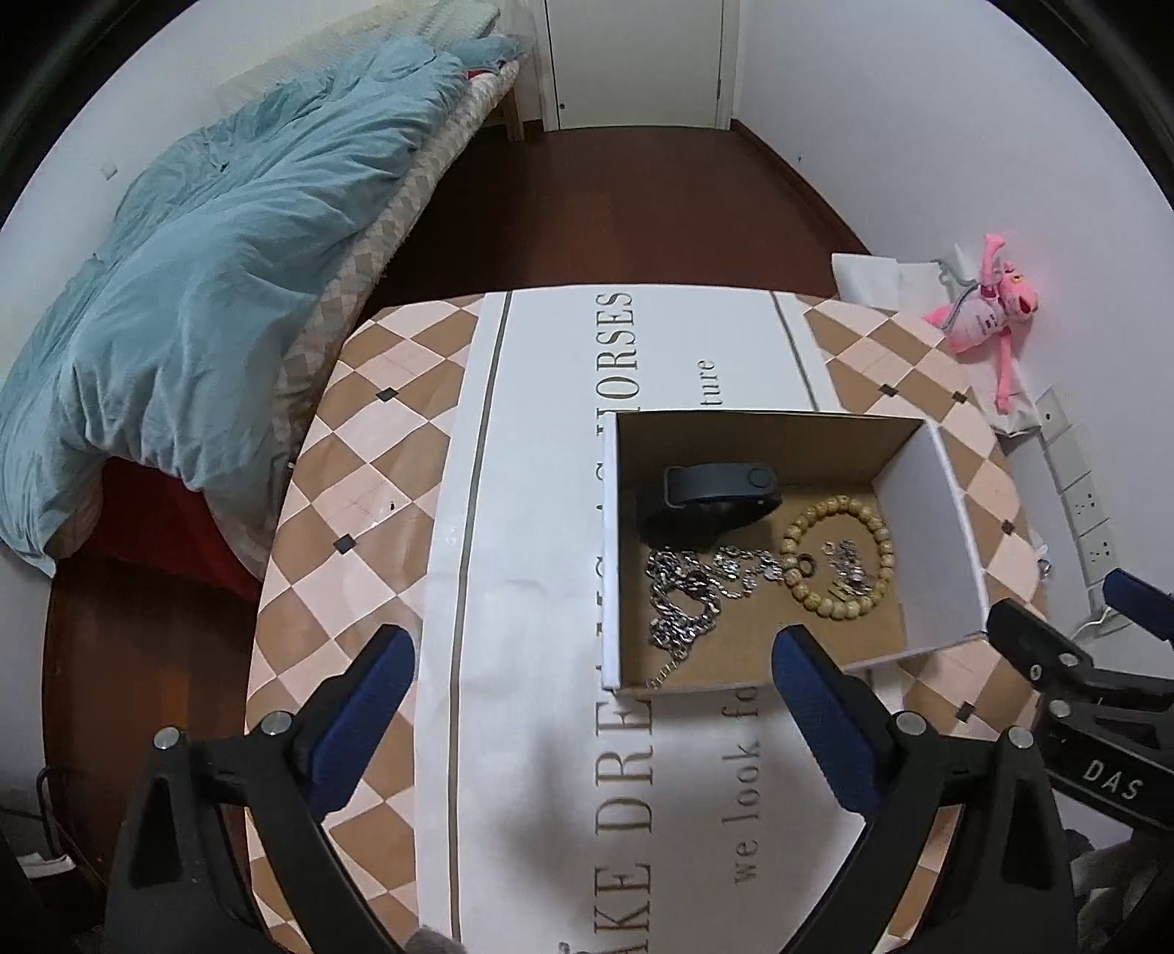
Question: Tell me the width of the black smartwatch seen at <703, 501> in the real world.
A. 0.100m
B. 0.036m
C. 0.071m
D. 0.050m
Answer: C

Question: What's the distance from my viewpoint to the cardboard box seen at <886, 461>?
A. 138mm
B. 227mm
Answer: B

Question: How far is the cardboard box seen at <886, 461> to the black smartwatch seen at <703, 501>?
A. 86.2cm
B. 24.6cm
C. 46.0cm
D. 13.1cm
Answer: D

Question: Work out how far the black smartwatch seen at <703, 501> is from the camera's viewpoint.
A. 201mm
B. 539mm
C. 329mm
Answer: A

